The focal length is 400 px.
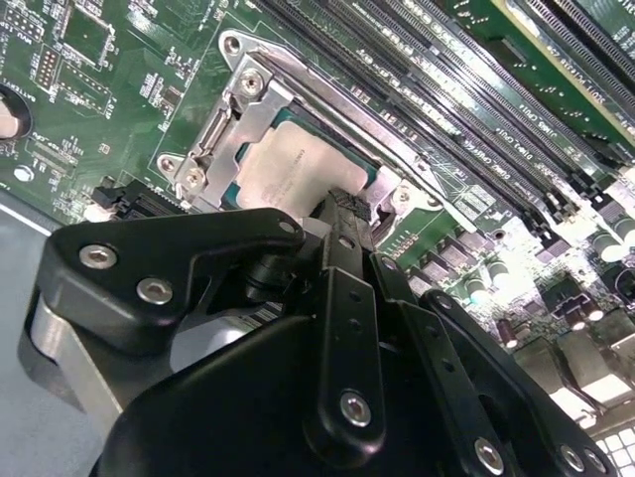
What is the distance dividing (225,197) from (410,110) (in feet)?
0.257

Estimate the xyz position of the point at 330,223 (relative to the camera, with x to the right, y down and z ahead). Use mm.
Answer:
(5, -5, 135)

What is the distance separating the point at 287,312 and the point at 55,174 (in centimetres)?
13.4

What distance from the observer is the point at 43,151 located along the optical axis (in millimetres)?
167

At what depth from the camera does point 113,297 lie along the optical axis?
0.210ft

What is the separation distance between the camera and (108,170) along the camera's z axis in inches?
6.62

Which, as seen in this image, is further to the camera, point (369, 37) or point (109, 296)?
point (369, 37)

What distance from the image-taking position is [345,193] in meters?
0.152

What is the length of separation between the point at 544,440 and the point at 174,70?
0.155 metres

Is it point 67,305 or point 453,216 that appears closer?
point 67,305

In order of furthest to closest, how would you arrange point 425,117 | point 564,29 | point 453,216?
point 453,216 > point 425,117 > point 564,29

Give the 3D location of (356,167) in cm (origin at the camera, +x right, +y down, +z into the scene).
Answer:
(1.5, -2.6, 14.7)

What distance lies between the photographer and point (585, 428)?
0.565 feet

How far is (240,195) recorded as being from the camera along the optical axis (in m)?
0.158

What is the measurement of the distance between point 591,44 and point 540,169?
1.66 inches

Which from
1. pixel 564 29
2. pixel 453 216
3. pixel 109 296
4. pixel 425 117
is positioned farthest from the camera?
pixel 453 216

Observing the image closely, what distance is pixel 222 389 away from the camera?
0.063 meters

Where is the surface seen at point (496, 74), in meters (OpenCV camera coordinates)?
(0.059, -0.053, 0.128)

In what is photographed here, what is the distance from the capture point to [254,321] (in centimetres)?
20.3

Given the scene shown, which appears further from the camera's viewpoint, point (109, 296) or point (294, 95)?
point (294, 95)

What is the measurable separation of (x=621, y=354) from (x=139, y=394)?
19.3cm

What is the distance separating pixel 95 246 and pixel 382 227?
114 millimetres

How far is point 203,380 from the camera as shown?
63 mm
